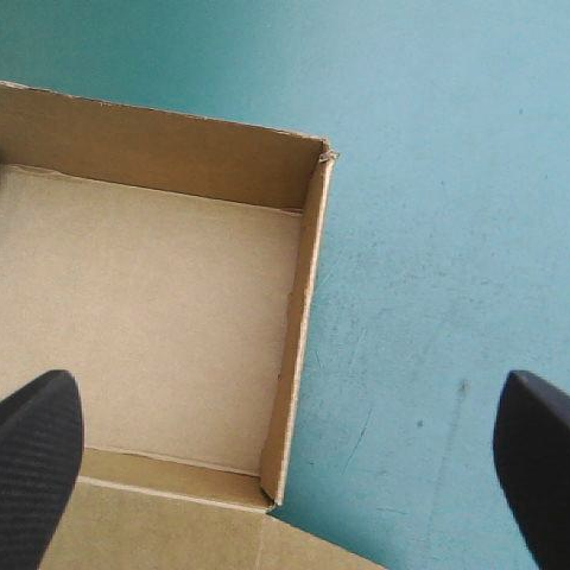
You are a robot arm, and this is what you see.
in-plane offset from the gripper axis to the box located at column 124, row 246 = Left by 11.0 cm and down by 6.2 cm
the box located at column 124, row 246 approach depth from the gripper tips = 27.6 cm
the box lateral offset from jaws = Left by 11.0 cm
